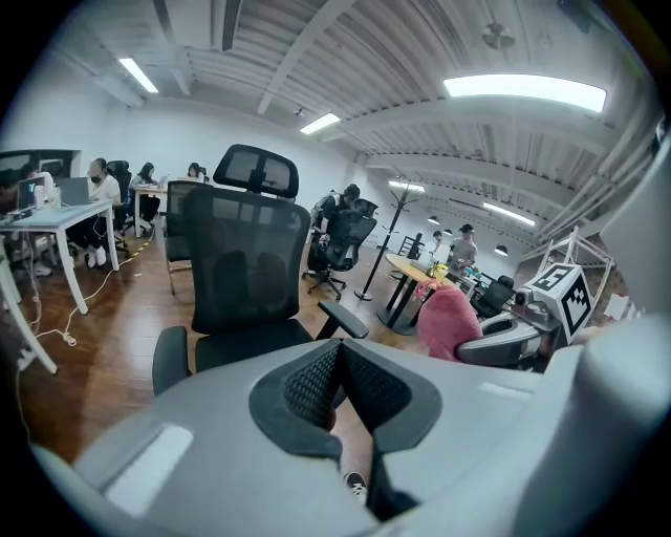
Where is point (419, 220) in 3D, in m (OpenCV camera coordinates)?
(2.944, -1.570, 5.019)

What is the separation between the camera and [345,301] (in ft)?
6.207

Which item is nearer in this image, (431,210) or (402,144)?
(402,144)

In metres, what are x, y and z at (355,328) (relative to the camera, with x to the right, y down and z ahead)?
(0.067, 0.205, 0.491)

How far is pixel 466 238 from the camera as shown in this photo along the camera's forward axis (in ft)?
6.780

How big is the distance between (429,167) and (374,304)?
10.354ft

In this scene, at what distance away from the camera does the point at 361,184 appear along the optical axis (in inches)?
169.34

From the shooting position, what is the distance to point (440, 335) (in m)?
0.167

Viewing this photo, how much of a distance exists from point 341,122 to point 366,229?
2.811 meters

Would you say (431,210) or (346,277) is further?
(431,210)

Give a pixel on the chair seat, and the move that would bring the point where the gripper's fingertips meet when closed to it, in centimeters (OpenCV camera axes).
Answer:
(246, 344), offset (-34.1, 24.4, 40.5)

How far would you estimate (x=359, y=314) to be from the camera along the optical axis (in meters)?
1.743

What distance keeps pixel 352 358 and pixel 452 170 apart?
3821 millimetres

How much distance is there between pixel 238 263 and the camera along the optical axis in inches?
19.74

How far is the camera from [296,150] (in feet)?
10.073

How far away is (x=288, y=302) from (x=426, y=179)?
526.7 centimetres

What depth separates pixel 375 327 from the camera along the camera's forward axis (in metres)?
1.602

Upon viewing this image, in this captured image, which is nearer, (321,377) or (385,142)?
(321,377)
